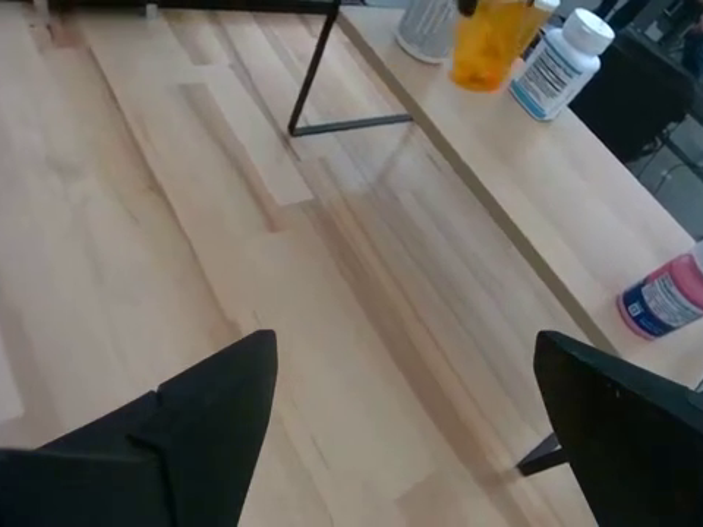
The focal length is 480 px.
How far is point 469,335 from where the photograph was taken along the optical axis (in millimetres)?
450

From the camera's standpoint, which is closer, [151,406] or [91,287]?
[151,406]

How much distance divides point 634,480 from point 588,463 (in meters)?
0.013

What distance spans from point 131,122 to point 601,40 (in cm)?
41.6

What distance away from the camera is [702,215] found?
7.760 feet

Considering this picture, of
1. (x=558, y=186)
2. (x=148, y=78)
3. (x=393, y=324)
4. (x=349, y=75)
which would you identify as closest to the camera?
(x=558, y=186)

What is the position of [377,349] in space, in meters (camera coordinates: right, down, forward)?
(0.022, 0.073, 0.405)

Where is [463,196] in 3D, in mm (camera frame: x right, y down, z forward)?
(137, -81, 572)

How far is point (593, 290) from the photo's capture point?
0.318 meters

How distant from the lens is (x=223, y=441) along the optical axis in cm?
7.6

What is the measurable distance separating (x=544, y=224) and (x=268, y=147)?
0.290 m

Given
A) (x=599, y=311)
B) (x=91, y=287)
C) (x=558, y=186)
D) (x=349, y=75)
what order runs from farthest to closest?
(x=349, y=75), (x=558, y=186), (x=91, y=287), (x=599, y=311)

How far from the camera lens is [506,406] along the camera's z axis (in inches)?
16.53

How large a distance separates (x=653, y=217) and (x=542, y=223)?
0.146 metres

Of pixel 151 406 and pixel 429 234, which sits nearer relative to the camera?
pixel 151 406

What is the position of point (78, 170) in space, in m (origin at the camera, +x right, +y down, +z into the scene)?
(-0.227, -0.077, 0.400)

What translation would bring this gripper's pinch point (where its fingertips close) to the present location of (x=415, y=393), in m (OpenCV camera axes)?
(0.039, 0.089, 0.285)

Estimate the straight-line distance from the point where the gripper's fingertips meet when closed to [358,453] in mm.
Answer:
269

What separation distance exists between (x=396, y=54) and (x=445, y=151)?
0.353 ft

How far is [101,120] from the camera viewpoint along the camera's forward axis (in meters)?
0.438

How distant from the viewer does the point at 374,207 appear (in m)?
0.502

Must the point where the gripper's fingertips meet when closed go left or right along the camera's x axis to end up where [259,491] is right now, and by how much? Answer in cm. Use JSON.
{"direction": "left", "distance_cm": 7.4}

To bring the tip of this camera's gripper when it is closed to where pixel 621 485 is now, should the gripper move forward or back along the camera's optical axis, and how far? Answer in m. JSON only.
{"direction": "back", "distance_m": 0.033}

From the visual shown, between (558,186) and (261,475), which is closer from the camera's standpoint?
(261,475)

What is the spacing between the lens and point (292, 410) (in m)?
0.349

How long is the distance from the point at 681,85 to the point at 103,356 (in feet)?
8.151

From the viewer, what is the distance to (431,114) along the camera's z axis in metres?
0.366
